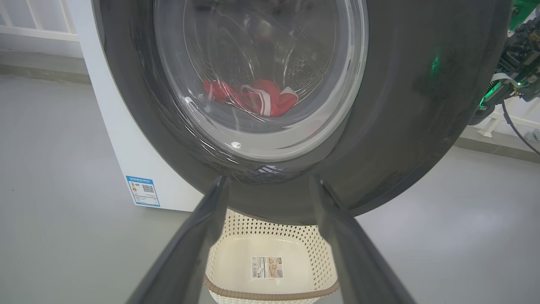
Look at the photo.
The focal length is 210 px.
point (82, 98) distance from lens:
1080 mm
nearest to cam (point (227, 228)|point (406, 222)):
point (227, 228)
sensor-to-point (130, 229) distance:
568 mm
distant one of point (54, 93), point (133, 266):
point (54, 93)
